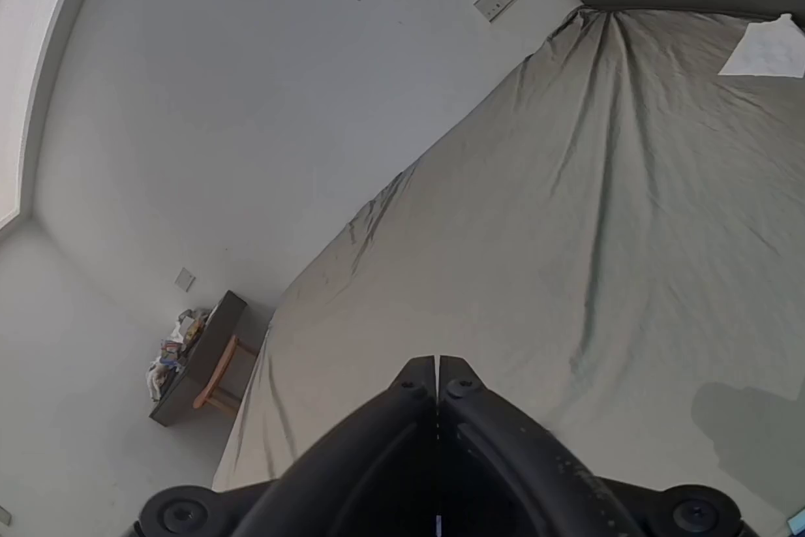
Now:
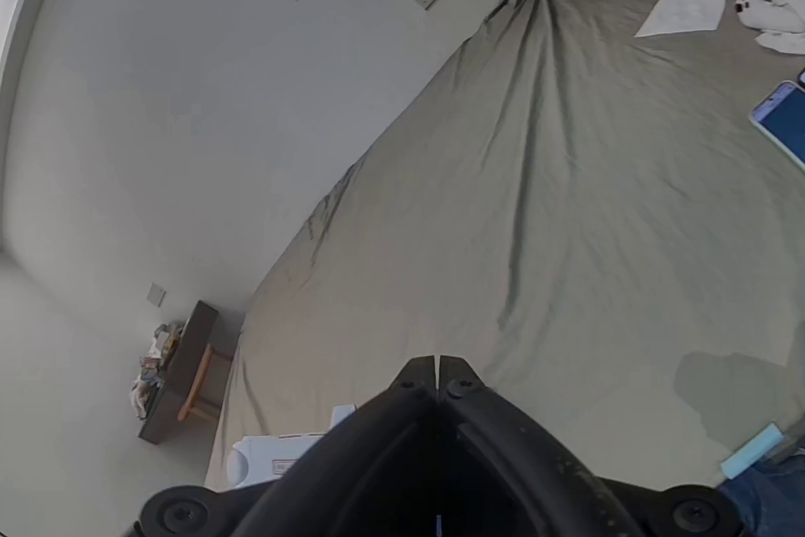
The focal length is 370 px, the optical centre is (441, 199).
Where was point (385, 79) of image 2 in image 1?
[443, 89]
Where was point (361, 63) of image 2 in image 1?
[420, 70]
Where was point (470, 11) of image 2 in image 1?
[534, 27]
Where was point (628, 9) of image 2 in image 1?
[709, 44]
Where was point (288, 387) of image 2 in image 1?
[319, 396]
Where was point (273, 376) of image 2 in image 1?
[302, 381]
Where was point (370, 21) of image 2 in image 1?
[432, 28]
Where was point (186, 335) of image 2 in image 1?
[212, 323]
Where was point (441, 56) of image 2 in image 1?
[502, 70]
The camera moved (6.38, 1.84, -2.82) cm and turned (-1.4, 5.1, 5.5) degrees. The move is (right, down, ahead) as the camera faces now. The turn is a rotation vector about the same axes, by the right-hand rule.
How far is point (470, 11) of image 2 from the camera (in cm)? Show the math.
Same point in image 1: (534, 27)
Lens distortion: too large to triangulate
Depth by eye ≈ 135.5 cm
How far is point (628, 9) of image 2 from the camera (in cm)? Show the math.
Same point in image 1: (709, 44)
Lens distortion: too large to triangulate
Depth by eye ≈ 61.9 cm
